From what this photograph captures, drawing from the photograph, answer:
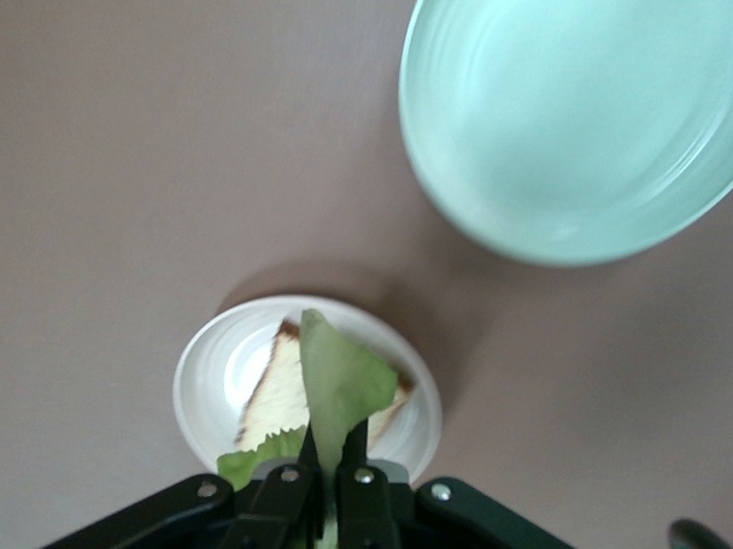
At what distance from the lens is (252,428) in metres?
0.37

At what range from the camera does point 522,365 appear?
339 millimetres

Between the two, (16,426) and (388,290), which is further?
(16,426)

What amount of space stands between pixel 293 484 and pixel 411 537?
0.03 meters

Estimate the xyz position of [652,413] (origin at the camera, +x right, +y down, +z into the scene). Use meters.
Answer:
(0.213, 0.104, 0.342)

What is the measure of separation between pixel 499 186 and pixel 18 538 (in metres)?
0.59

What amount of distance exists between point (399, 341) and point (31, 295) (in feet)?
0.95

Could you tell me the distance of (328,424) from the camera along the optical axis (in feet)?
0.47

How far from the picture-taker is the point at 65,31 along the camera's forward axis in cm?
28.6

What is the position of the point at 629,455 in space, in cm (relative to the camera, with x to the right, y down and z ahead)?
(20.5, 14.2, 35.9)

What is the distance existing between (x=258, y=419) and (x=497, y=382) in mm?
186

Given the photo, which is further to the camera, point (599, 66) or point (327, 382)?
point (599, 66)

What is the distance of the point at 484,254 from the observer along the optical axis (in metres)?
0.31

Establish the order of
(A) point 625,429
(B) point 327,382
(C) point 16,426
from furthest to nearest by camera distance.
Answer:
(C) point 16,426 → (A) point 625,429 → (B) point 327,382

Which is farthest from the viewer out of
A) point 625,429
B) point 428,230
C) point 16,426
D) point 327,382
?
point 16,426

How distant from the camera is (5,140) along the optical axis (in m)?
0.32

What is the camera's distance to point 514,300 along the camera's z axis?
0.32 m

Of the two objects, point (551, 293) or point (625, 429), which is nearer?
point (551, 293)

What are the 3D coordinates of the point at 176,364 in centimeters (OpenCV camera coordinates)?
(-15.3, 7.3, 37.8)

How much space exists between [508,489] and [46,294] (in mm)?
404

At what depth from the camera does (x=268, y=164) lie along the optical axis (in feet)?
1.00

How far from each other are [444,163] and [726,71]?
0.15 metres

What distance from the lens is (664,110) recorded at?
0.841 ft
